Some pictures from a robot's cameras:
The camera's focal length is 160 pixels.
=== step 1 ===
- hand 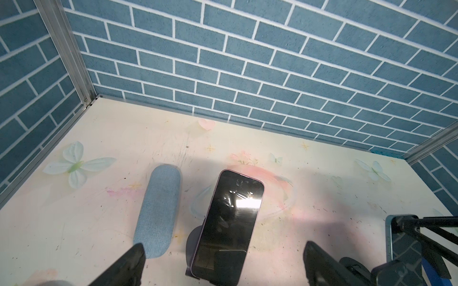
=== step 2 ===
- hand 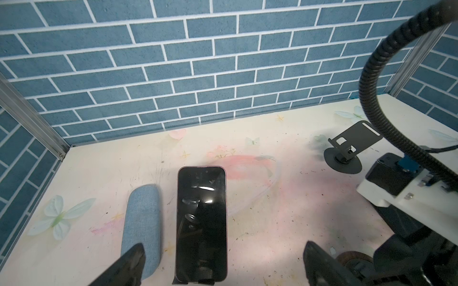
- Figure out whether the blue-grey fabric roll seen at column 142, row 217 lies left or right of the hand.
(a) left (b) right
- (a) left
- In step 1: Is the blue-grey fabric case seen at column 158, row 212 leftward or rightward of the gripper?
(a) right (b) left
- (b) left
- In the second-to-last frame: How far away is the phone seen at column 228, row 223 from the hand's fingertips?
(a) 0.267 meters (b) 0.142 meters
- (b) 0.142 meters
